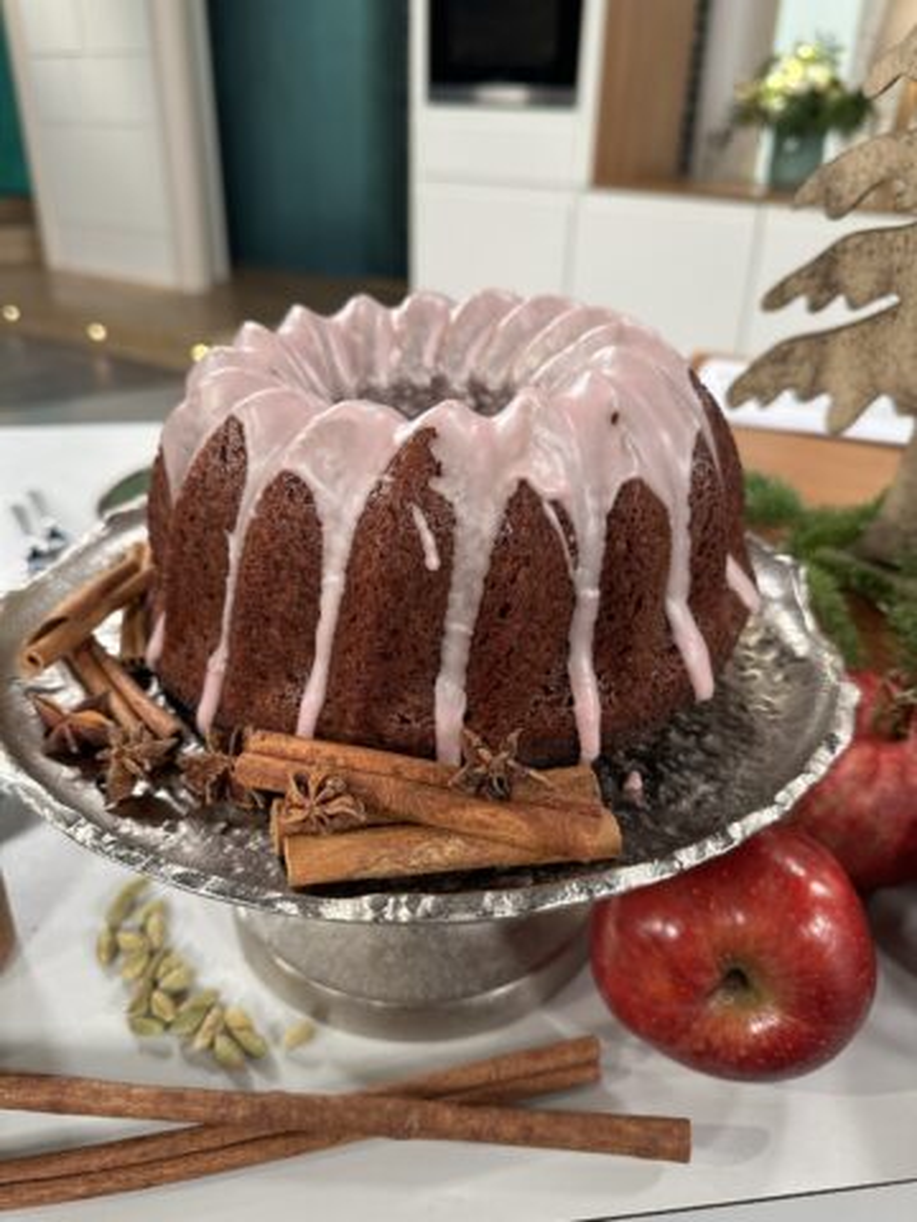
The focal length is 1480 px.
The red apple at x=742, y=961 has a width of 7.8 centimetres.
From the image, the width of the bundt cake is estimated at 20.9 centimetres.
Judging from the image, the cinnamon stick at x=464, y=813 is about 12.7 centimetres long.
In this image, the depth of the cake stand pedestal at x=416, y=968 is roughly 54.6 centimetres.
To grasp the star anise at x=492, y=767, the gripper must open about 2.9 centimetres.
